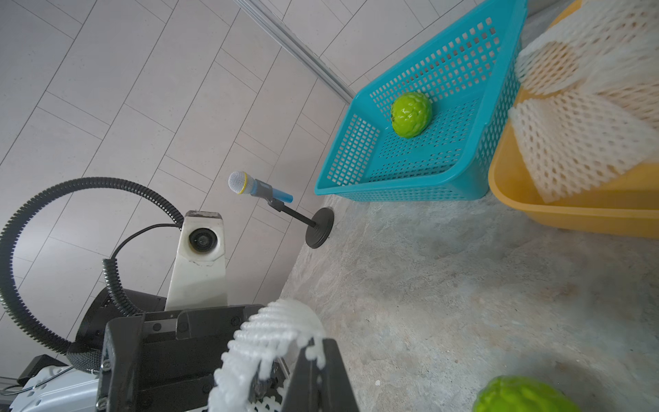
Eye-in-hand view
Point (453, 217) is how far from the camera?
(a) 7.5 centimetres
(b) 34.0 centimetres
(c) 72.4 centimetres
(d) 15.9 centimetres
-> b
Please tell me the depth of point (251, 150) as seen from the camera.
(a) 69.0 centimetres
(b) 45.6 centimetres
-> a
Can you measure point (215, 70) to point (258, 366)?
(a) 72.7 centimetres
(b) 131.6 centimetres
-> a
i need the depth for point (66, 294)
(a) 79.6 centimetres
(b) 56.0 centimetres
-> b
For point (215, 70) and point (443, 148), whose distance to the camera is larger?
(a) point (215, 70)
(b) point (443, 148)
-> a
